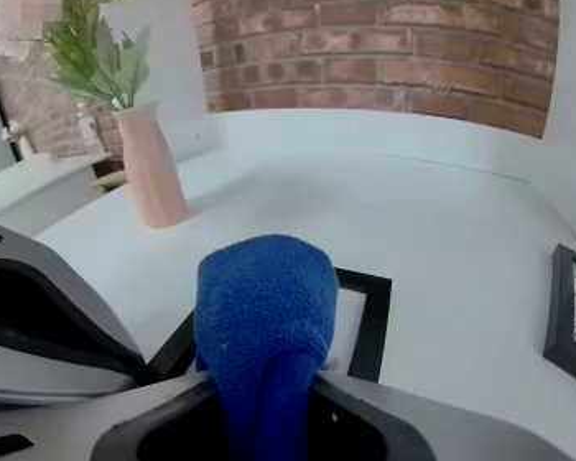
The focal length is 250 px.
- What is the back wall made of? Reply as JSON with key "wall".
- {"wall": "brick"}
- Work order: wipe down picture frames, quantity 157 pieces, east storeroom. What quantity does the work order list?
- The work order lists 157 pieces.
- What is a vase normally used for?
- It is normally used for holding flowers or stems.
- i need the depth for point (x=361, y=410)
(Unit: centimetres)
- 6.1 centimetres or so.
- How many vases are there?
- There is one vase.
